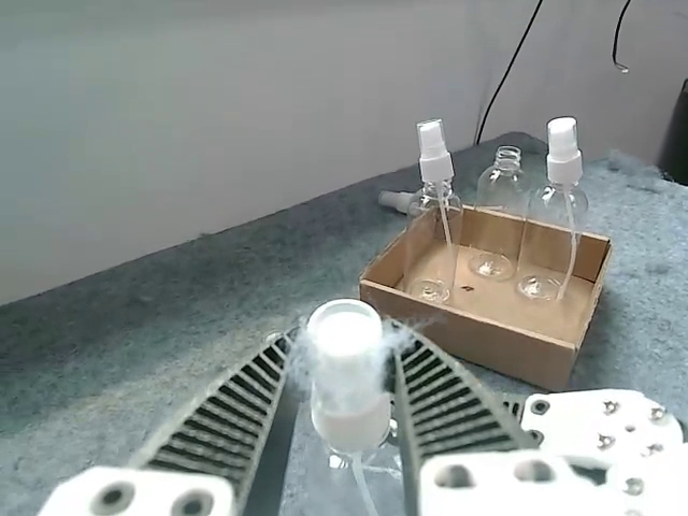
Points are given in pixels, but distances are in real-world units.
How far are the spot at pixel (x=188, y=287) and the spot at pixel (x=238, y=184) from each other?
0.128m.
How far is it from the spot at pixel (x=262, y=447) over to the spot at pixel (x=119, y=158)?
0.404m.
Depth to the spot at pixel (x=188, y=287), please.
0.429m.
How far does the spot at pixel (x=238, y=184) lie from the point of view of this shot?
0.502m.
how far is it the spot at pixel (x=123, y=189) to the spot at pixel (x=42, y=215)
0.068m.
What's the depth to the spot at pixel (x=262, y=447)?
0.091m.
